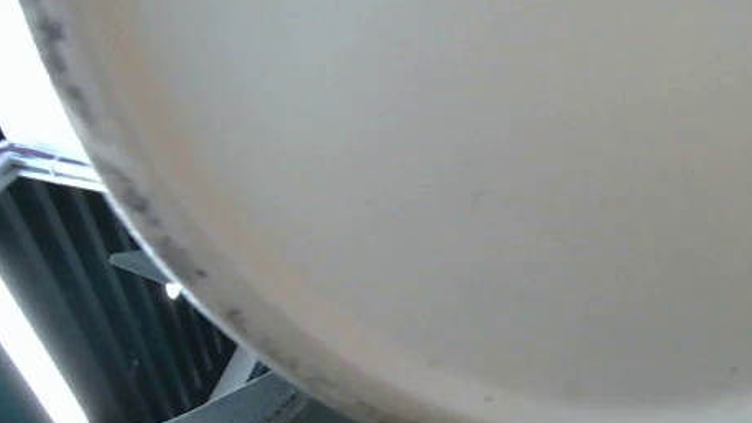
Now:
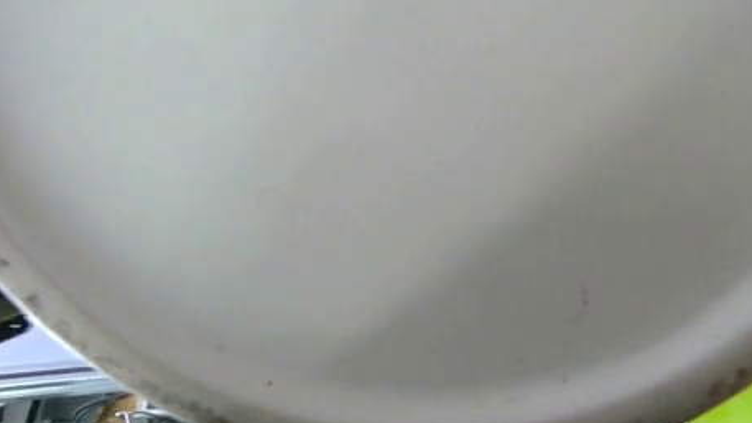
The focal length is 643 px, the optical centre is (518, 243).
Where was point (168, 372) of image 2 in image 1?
moved
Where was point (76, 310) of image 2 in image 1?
moved
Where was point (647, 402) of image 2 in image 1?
moved
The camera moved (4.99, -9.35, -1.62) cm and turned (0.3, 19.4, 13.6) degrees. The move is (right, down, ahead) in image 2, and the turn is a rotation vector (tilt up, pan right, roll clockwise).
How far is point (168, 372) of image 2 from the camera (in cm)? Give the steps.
In image 1: it moved, so can't triangulate
Estimated depth ≈ 6.2 cm
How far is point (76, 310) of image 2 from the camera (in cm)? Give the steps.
In image 1: it moved, so can't triangulate
Estimated depth ≈ 6.3 cm
